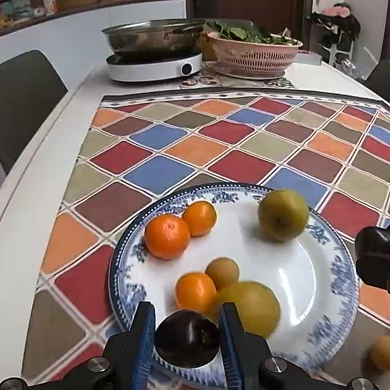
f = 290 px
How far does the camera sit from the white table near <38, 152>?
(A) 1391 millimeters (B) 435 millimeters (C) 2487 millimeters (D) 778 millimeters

B

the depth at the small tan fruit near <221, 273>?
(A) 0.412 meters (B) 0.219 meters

B

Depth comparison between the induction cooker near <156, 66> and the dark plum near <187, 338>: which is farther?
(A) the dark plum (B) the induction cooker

B

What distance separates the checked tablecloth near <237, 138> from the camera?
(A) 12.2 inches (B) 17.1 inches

B

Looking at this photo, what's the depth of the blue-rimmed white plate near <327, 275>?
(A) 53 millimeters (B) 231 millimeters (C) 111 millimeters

B

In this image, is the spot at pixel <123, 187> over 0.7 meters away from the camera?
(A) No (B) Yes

A

